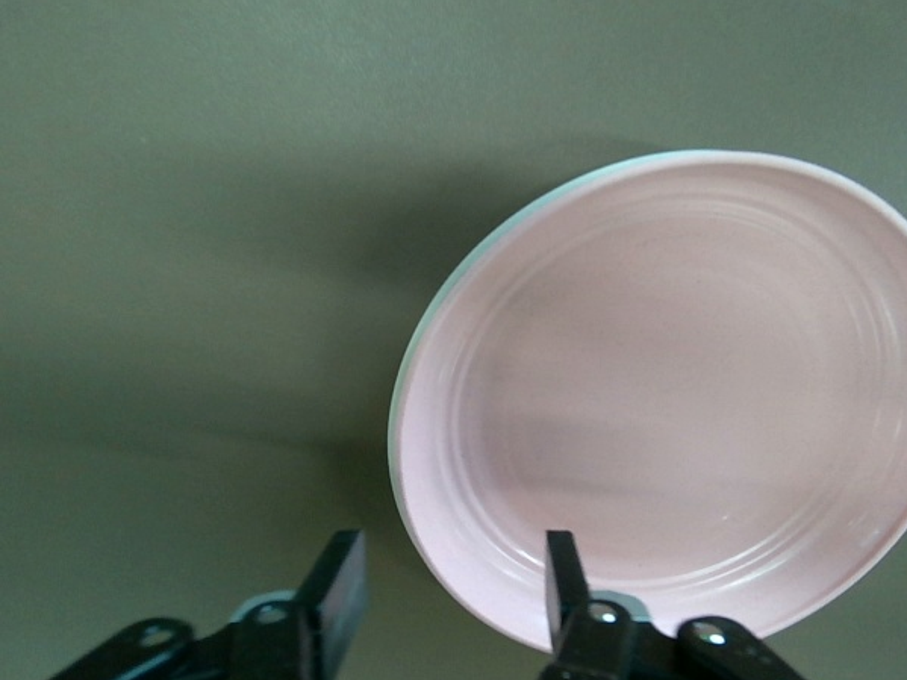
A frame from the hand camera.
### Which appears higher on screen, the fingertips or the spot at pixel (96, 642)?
The fingertips are higher in the photo.

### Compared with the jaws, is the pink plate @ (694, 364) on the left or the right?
From what I can see, right.

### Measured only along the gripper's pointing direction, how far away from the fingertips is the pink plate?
It's 2.5 inches.

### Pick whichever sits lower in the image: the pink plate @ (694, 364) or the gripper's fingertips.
In the image, the gripper's fingertips appear lower than the pink plate @ (694, 364).

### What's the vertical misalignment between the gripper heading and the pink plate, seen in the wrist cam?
A correction of 1.9 inches up.

